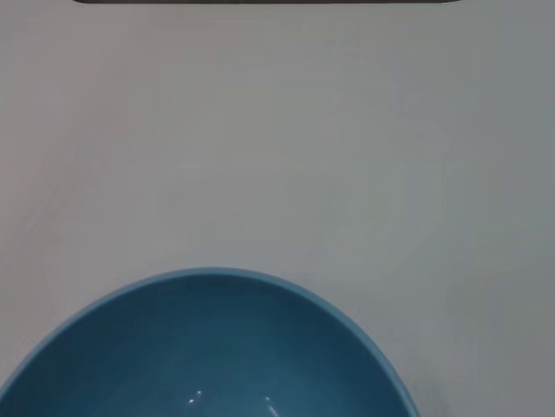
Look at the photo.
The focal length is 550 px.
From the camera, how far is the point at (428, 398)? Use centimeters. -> 23.4 centimeters.
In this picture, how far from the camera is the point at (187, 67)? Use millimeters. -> 417 millimeters.
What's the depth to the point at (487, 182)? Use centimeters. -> 30.3 centimeters.
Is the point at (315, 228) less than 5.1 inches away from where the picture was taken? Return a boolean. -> False
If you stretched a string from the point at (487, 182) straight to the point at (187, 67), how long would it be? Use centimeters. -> 23.6 centimeters.
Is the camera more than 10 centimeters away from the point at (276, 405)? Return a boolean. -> True
